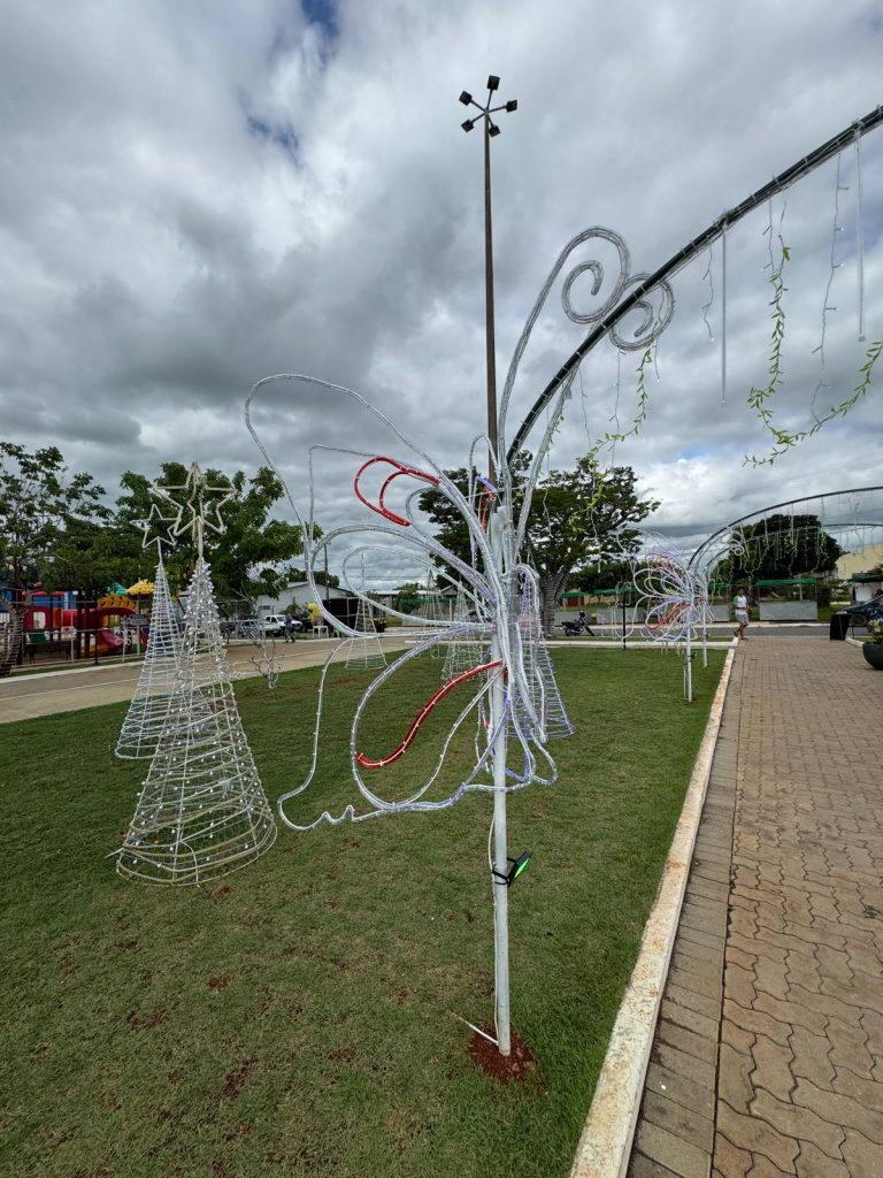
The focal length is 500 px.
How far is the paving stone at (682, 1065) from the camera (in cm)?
189.4
